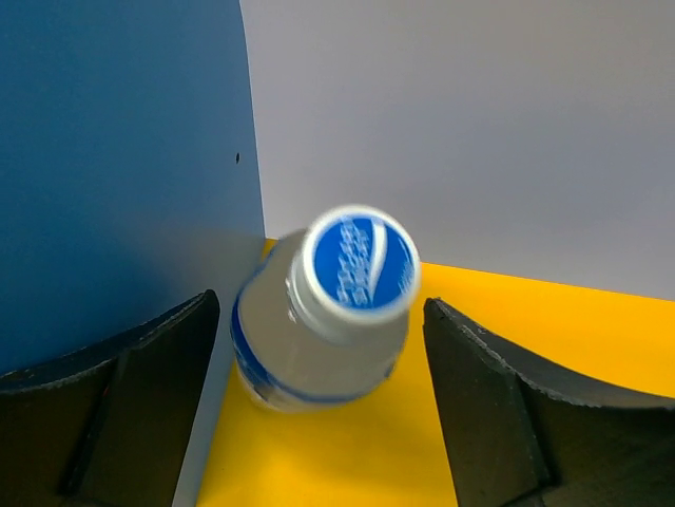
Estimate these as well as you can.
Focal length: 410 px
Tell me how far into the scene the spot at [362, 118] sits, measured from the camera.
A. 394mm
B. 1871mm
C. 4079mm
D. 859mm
A. 394mm
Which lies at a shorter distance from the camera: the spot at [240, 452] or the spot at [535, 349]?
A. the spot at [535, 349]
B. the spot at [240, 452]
B. the spot at [240, 452]
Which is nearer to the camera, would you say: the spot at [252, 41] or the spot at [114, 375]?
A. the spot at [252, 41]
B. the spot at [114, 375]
B. the spot at [114, 375]
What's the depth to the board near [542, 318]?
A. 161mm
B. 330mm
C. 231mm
B. 330mm
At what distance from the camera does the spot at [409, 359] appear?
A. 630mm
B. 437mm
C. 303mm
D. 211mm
C. 303mm
